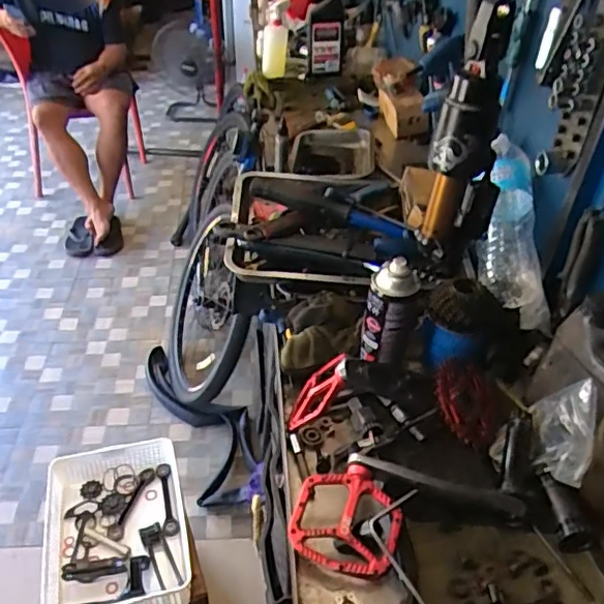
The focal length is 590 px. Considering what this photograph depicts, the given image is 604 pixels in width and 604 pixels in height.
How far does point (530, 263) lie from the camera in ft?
3.093

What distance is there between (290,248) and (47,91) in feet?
6.975

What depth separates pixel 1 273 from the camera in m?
2.378

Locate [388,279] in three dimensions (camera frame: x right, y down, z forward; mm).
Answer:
(112, -29, 771)

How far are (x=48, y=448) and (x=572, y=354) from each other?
62.30 inches

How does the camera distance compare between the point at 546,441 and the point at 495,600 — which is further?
the point at 546,441

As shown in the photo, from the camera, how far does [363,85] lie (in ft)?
5.382

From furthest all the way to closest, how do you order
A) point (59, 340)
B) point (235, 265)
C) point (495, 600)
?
point (59, 340)
point (235, 265)
point (495, 600)

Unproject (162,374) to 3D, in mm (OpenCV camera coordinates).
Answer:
(-479, 251, 1986)

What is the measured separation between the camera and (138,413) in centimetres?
189.0

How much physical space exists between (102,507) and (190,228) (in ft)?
5.579

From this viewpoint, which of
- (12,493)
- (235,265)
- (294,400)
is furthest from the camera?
(12,493)

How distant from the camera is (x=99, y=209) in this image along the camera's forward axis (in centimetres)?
260.6

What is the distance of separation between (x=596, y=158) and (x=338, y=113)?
88.0cm

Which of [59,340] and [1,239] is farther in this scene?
[1,239]

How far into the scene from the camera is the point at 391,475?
0.667m

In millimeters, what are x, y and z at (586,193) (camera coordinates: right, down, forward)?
(383, -145, 812)

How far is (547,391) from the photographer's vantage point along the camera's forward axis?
2.476 feet

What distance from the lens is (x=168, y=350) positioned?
2064 mm

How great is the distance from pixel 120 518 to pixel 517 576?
31.17 inches

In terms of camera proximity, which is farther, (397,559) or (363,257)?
(363,257)

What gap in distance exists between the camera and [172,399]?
1.901 metres

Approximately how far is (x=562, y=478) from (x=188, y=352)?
5.301 feet
